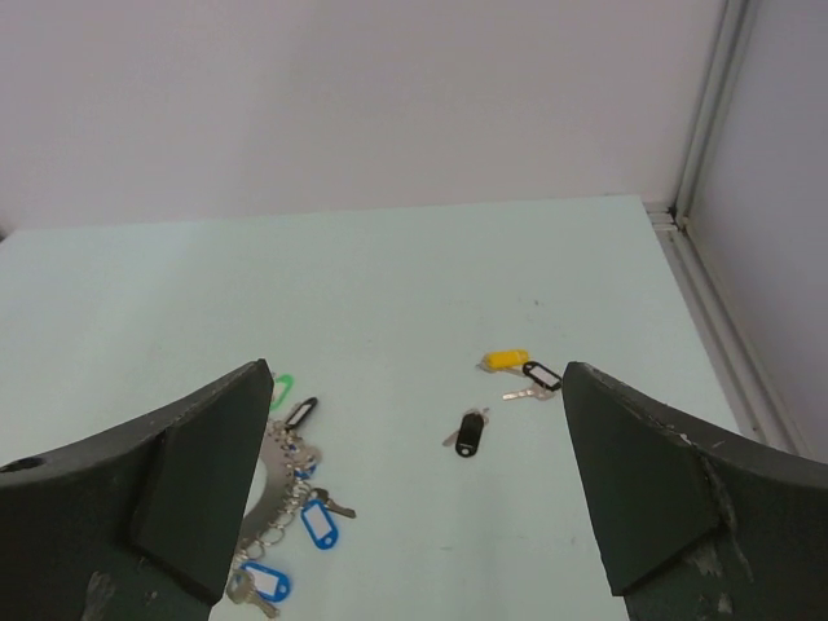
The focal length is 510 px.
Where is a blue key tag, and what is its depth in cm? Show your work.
Pixel: (324, 531)
Edge pixels: (308, 501), (331, 548)
Span in pixels = √((331 − 308)² + (548 − 501)²) = 52 px
Physical span ≈ 4.8 cm
Depth = focal length × physical span / span in pixels = 510 × 4.8 / 52 = 47.1 cm
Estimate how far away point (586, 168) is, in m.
0.742
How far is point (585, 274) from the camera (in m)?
0.646
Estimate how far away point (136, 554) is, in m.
0.080
